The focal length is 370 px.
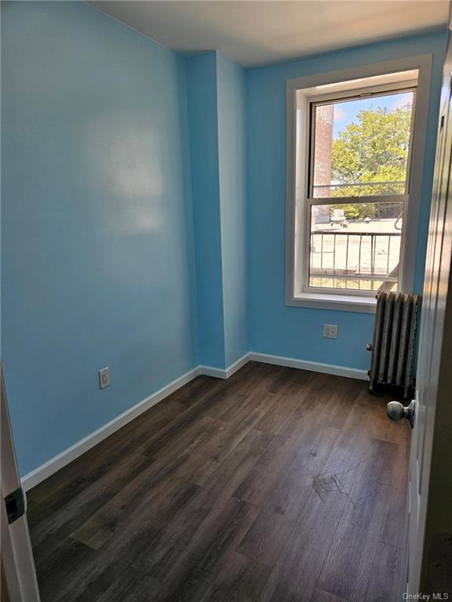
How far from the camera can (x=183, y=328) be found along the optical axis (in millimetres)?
3020

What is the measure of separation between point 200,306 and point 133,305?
29.9 inches

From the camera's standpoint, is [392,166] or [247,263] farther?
[247,263]

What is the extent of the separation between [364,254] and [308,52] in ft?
5.16

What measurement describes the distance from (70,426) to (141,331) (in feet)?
2.48

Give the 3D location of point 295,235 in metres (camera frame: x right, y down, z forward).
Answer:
(0.59, -0.56, 3.14)

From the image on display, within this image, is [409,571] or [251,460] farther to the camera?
[251,460]

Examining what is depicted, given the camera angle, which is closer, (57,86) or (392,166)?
(57,86)

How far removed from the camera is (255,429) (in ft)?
8.02

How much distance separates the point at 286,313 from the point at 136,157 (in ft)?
5.86

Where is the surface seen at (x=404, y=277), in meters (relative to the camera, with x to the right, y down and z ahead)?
(1.36, -0.18, 2.81)

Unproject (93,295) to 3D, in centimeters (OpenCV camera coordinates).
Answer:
(-78, -3, 219)

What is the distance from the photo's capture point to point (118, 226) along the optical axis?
2.33 metres

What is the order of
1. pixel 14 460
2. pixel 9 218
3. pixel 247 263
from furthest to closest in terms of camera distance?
1. pixel 247 263
2. pixel 9 218
3. pixel 14 460

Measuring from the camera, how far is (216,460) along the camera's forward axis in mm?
2143

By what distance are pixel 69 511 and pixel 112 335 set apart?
98 cm

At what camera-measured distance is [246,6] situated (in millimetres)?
2029

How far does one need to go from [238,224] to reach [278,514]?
2191mm

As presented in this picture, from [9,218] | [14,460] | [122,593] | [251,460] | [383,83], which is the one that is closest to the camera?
[14,460]

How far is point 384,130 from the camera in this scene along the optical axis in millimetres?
2797

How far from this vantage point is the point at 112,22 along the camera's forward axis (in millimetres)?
2146

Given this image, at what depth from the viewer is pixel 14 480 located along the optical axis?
0.65 m

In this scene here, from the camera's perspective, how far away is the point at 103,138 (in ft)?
7.10
